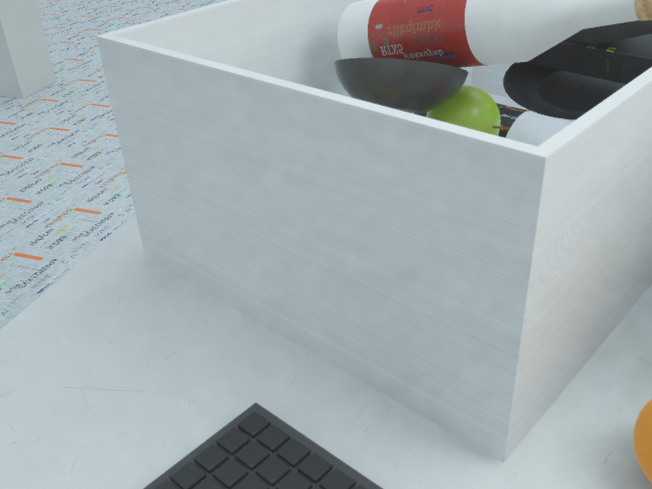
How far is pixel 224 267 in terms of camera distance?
1.926 feet

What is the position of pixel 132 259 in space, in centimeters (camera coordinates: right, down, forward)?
(-19.3, 1.5, 68.2)

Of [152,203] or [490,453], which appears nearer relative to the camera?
[490,453]

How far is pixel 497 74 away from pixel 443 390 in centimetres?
66.3

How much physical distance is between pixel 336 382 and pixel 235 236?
0.142 metres

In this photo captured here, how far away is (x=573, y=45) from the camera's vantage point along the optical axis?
740 mm

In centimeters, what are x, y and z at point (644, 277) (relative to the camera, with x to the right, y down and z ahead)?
(26.9, 2.7, 58.1)

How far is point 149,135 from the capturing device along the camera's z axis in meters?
0.578

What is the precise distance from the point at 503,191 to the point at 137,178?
0.376 m

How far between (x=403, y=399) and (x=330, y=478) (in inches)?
3.70

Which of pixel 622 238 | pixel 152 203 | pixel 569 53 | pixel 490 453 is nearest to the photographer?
pixel 490 453

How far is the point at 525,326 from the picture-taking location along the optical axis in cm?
39.4

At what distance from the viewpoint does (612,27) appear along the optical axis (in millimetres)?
682

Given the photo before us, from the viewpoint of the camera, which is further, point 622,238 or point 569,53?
point 569,53

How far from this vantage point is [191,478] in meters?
0.430

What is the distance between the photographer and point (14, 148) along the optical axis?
99.45 inches

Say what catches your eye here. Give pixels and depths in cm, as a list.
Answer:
- bowl (400,82): 59.8 cm
- bottle (492,18): 57.8 cm

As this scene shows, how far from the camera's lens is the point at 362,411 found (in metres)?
0.495
